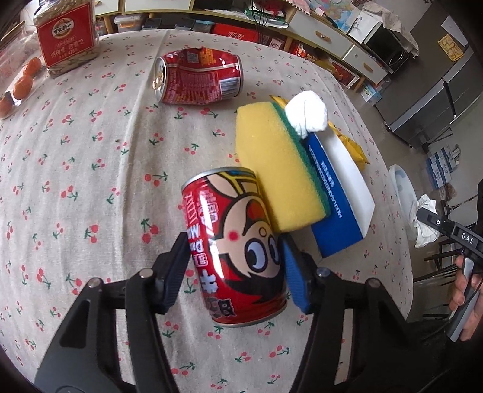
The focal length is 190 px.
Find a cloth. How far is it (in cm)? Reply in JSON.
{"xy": [98, 160], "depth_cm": 12.1}
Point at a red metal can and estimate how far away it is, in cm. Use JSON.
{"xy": [235, 255], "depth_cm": 8.7}
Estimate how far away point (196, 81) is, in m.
0.15
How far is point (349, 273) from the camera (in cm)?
15.4
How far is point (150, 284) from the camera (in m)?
0.07
